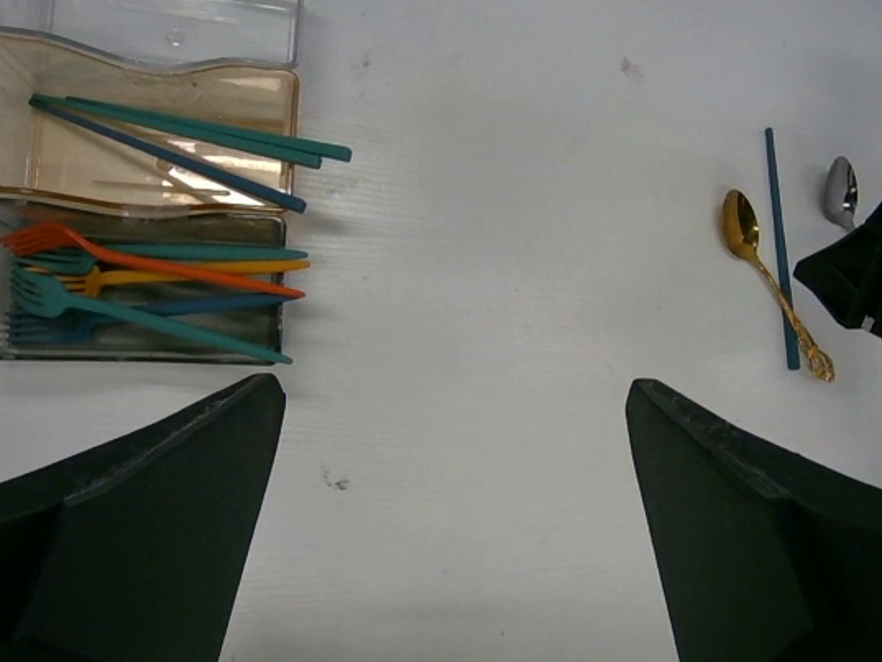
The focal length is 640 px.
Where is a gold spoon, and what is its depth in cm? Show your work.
Location: (741, 232)
Endpoints: (725, 199), (819, 379)
Apparent size = sqrt((819 - 725)**2 + (379 - 199)**2) = 203 px
True size ~ 15.4 cm
Distance = focal length * true size / apparent size = 640 * 15.4 / 203 = 48.6 cm
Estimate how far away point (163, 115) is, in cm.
35.8
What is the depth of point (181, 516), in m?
0.101
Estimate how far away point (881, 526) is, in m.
0.062
